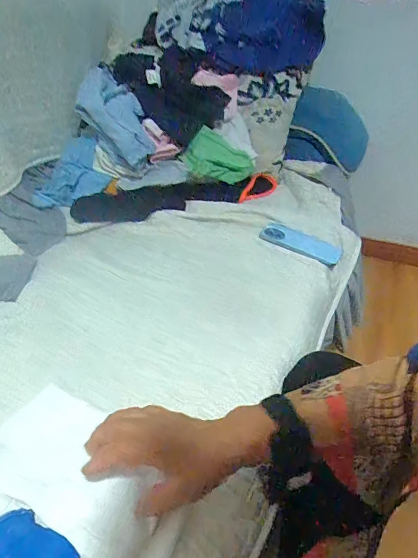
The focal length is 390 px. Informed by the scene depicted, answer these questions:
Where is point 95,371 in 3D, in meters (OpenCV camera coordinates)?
(-0.150, 0.122, 0.510)

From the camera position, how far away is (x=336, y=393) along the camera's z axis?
34.5cm

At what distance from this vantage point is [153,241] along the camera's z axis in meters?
0.79

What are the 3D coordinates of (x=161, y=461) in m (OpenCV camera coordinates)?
(-0.042, 0.162, 0.343)

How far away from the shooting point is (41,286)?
0.65 meters

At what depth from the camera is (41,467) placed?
1.273 feet

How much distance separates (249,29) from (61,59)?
1.794 feet

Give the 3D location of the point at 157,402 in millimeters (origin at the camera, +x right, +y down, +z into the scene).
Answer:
(-65, 154, 481)

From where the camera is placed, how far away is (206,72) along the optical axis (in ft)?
3.38

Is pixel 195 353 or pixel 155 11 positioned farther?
pixel 155 11

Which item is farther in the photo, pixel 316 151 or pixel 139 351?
pixel 316 151

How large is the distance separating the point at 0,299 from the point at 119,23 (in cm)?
93.3

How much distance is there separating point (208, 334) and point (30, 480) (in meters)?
0.29

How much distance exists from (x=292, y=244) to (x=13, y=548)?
25.42 inches

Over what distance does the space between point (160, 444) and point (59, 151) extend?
803 millimetres

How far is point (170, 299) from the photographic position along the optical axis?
65.6 cm

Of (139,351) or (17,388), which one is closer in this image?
(17,388)

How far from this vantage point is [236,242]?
2.573ft

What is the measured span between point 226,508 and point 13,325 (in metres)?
0.38

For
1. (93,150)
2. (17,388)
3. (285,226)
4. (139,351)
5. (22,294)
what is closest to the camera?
(17,388)

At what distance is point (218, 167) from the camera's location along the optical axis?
0.90 m

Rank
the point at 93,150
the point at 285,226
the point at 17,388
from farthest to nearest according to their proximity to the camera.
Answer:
1. the point at 93,150
2. the point at 285,226
3. the point at 17,388

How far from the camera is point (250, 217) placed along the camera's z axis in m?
0.87
